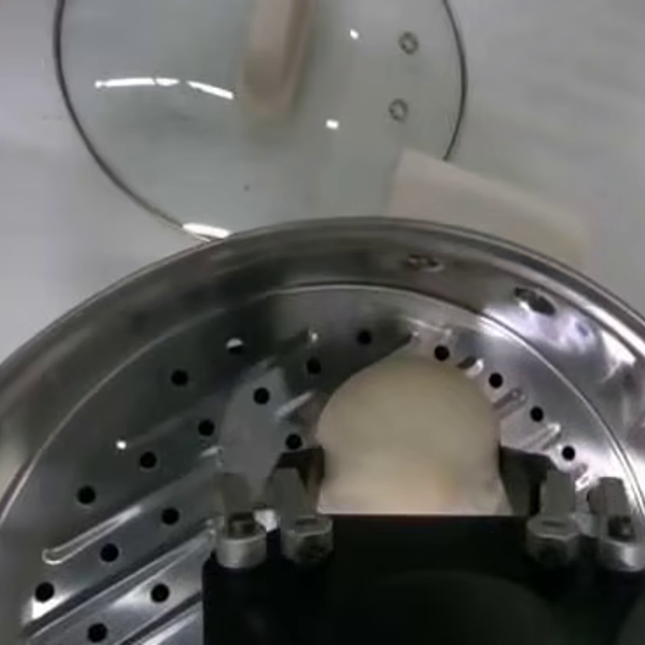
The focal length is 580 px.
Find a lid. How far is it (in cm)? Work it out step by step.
Position in the image: (170, 123)
Endpoints: (74, 118), (461, 118)
Apparent size = 461 − 74 = 387 px
Real size ≈ 26.4 cm
Distance from the camera = focal length × real size ÷ apparent size = 580 × 26.4 ÷ 387 = 39.6 cm
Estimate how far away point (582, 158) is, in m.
0.444
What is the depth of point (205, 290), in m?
0.242
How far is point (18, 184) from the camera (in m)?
0.364
